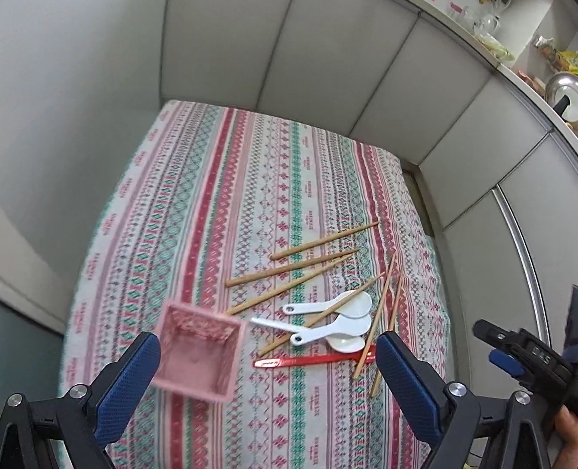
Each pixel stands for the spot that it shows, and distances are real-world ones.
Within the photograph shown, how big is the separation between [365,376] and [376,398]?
42 mm

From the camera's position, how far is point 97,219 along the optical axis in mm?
625

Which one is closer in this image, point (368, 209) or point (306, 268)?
point (306, 268)

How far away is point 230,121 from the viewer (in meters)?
0.527

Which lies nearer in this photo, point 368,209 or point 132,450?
point 132,450

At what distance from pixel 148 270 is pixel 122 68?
2.029 feet

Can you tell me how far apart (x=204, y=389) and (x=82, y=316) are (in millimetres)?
181

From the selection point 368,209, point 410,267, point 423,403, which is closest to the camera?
point 423,403

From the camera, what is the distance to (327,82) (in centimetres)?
87.4

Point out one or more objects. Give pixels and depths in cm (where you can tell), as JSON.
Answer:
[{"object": "shelf", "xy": [558, 23]}, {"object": "patterned tablecloth", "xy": [279, 443], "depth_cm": 25.2}, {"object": "red spoon", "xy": [314, 359], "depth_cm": 32.0}, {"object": "pink square basket", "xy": [199, 359], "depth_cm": 27.8}]

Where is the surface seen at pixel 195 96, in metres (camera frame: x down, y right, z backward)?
(-0.566, -0.362, -0.915)

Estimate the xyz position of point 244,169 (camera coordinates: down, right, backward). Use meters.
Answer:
(-0.117, -0.079, -0.464)

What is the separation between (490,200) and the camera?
2.471ft

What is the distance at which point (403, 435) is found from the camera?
29.7cm

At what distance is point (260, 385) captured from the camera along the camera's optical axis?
11.24 inches

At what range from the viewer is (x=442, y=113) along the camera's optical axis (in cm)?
92.2

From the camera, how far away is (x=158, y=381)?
174 millimetres

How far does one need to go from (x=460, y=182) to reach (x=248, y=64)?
0.930 m
